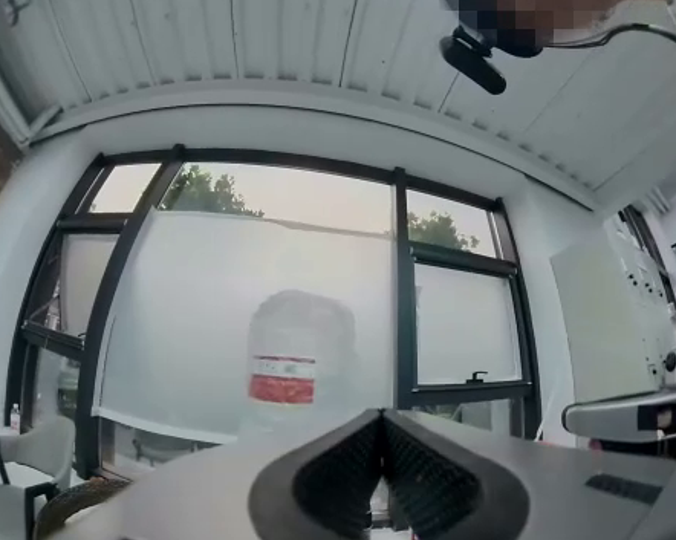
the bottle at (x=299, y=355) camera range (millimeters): 488
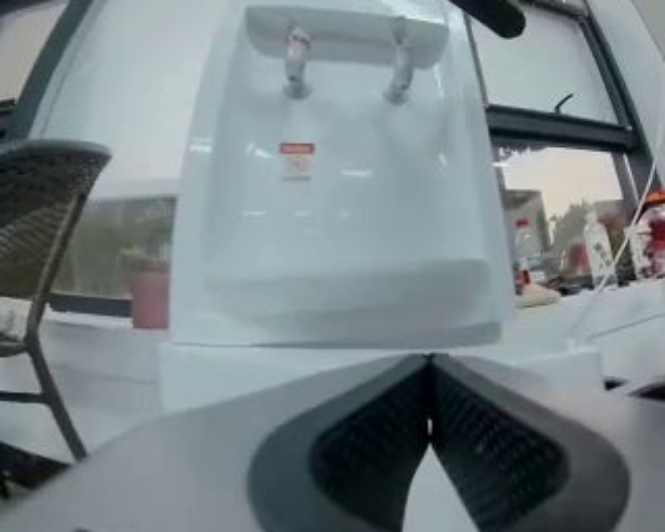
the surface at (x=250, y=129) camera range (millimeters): 297
